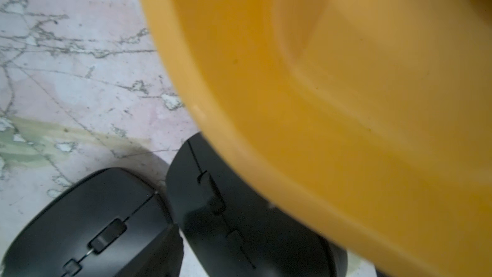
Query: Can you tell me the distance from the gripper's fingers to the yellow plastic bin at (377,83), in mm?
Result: 78mm.
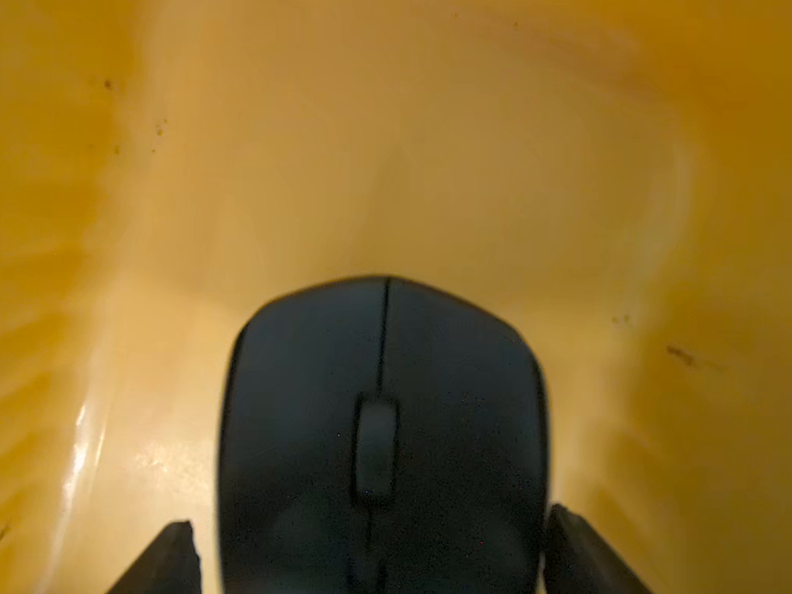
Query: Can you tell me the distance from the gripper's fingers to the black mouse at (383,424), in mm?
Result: 33mm.
